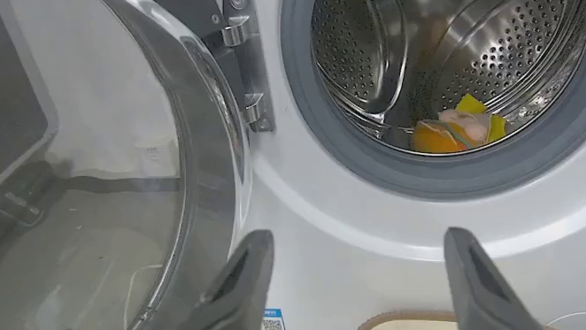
Q: how about the metal hinge at pixel <242, 57>, is it farther than 200 mm from the camera
A: yes
Q: How much larger is the depth of the surface at <419, 104> than that of the white washer at pixel <349, 261>?
A: 294 mm
Q: please estimate depth for the steel drum at pixel <455, 23>
A: 741 mm
Q: What's the depth of the surface at <469, 62> in this frame?
A: 758 mm
Q: The surface at <219, 20> is how far from the camera?
A: 402 mm
Q: Give me the depth of the surface at <397, 199>.
A: 500 mm
